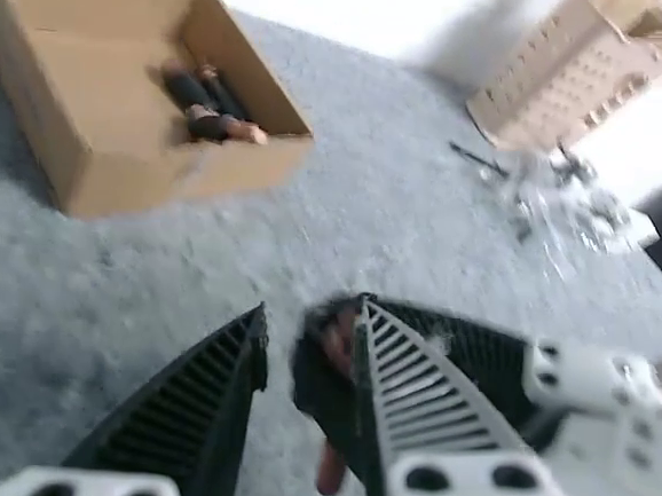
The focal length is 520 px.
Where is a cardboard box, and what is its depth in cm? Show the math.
Pixel: (75, 38)
Edge pixels: (11, 100), (257, 55)
Apparent span = sqrt((257 - 11)**2 + (100 - 55)**2) = 250 px
Actual span ~ 16.3 cm
Distance = focal length * actual span / apparent span = 520 * 16.3 / 250 = 33.9 cm
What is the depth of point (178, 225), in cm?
29.1
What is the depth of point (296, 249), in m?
0.32
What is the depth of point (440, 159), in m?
0.49
